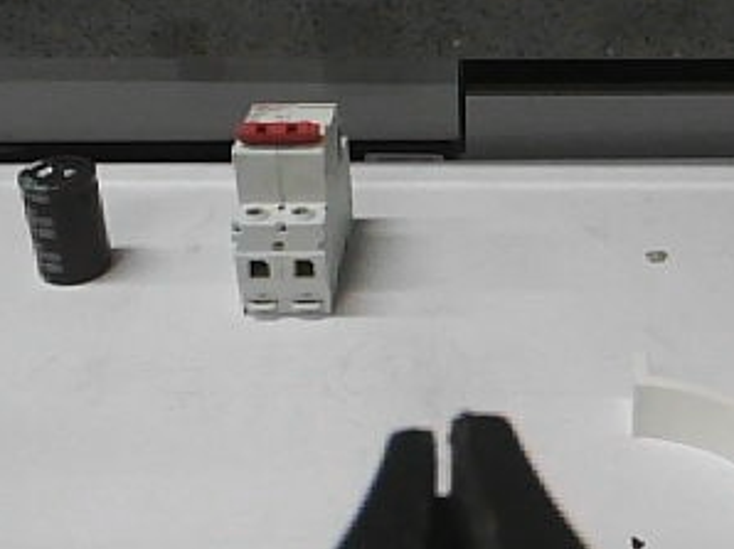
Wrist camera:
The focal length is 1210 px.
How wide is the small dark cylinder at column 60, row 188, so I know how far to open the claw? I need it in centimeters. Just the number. 2.8
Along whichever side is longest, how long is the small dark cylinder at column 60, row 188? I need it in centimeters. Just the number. 5.1
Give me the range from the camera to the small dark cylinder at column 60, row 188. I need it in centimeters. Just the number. 48.2
